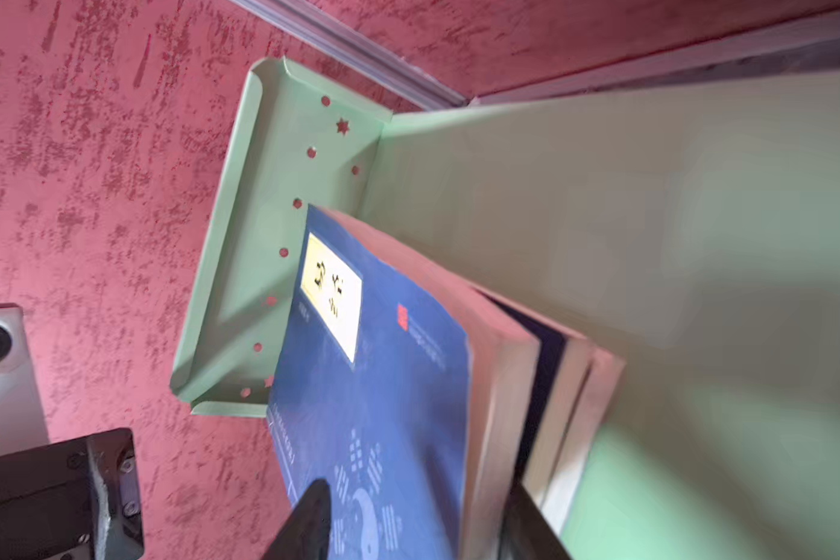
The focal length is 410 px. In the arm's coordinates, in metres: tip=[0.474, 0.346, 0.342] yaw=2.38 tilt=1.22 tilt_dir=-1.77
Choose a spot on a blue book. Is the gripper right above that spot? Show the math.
Blue book: at (403, 379)
Going straight down, the gripper lands at: (433, 506)
Offset right in the image ~ -0.009 m
Offset up in the image ~ 0.030 m
Image right, in the arm's axes = (cos(yaw), sin(yaw)) = (cos(2.38), sin(2.38)) = (-0.724, 0.690)
Image up, in the arm's axes = (-sin(yaw), cos(yaw)) = (-0.690, -0.724)
Move = offset right * image right + offset up * image up = -0.009 * (-0.724, 0.690) + 0.030 * (-0.690, -0.724) = (-0.014, -0.028) m
New position = tip + move = (0.474, 0.346) + (-0.014, -0.028) = (0.460, 0.318) m
Length of the move = sqrt((-0.014)**2 + (-0.028)**2) = 0.031 m
Lined up (within 0.02 m)? 0.031 >= 0.02, so no
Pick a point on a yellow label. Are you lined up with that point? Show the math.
Yellow label: at (331, 283)
Going straight down, the gripper lands at: (433, 506)
Offset right in the image ~ -0.072 m
Offset up in the image ~ 0.082 m
Image right, in the arm's axes = (cos(yaw), sin(yaw)) = (cos(2.38), sin(2.38)) = (-0.724, 0.690)
Image up, in the arm's axes = (-sin(yaw), cos(yaw)) = (-0.690, -0.724)
Move = offset right * image right + offset up * image up = -0.072 * (-0.724, 0.690) + 0.082 * (-0.690, -0.724) = (-0.004, -0.109) m
New position = tip + move = (0.474, 0.346) + (-0.004, -0.109) = (0.470, 0.237) m
Length of the move = sqrt((-0.004)**2 + (-0.109)**2) = 0.109 m
Lined up (within 0.02 m)? 0.109 >= 0.02, so no
